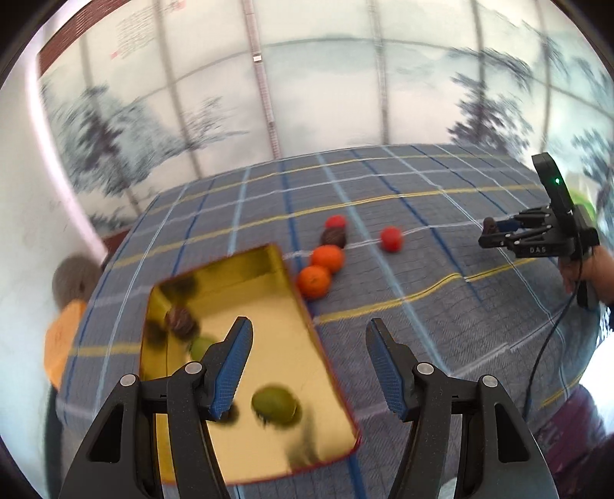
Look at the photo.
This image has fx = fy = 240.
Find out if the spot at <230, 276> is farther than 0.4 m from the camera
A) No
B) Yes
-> A) No
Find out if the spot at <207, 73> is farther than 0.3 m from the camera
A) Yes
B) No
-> A) Yes
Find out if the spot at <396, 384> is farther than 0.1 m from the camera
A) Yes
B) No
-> B) No
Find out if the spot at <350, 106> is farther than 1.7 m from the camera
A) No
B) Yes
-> A) No
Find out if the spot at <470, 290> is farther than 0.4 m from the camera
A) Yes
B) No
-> B) No
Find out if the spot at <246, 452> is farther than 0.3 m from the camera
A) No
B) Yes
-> A) No
